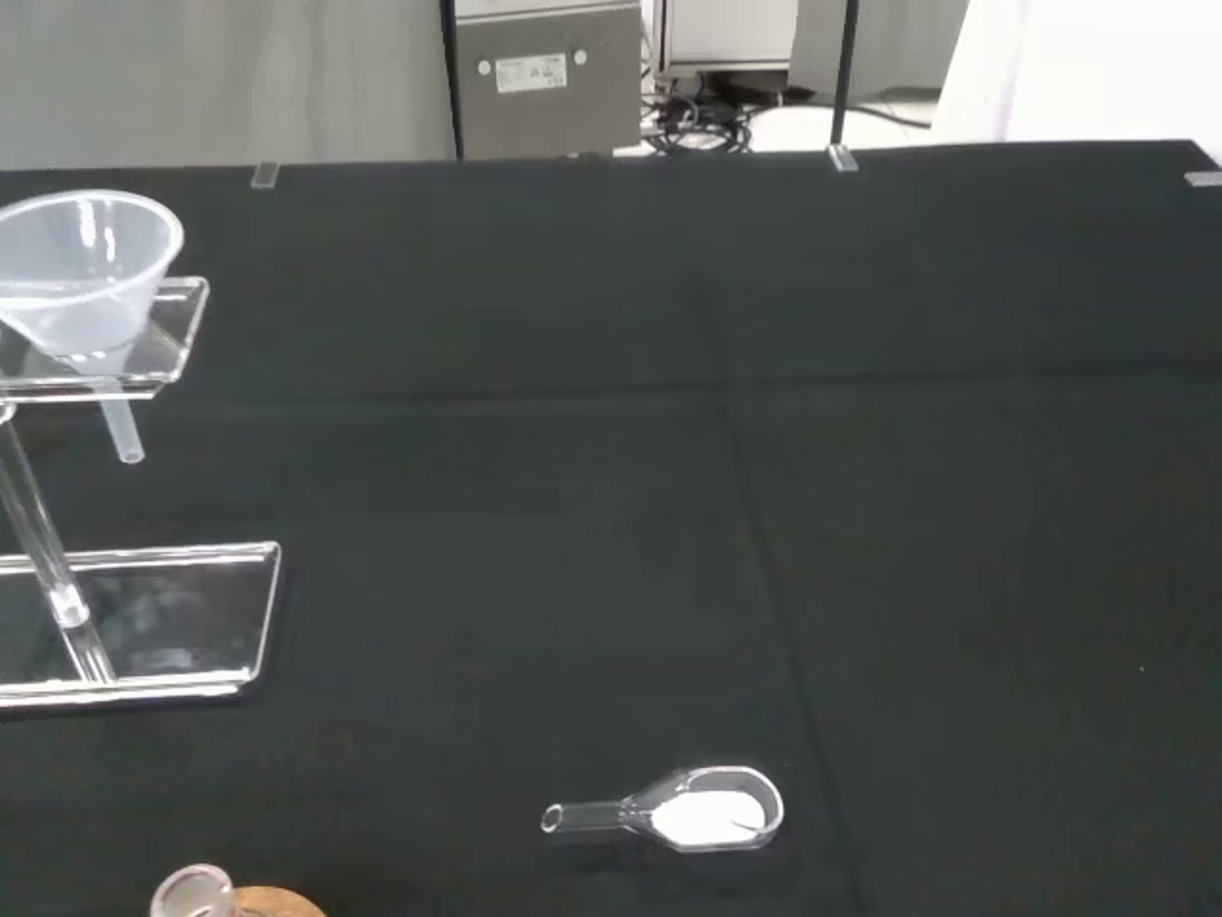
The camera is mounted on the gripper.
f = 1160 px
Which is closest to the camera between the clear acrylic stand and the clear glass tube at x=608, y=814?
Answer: clear glass tube
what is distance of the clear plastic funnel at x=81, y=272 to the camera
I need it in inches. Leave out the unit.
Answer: 19.8
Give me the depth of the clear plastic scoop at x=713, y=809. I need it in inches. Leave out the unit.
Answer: 21.0
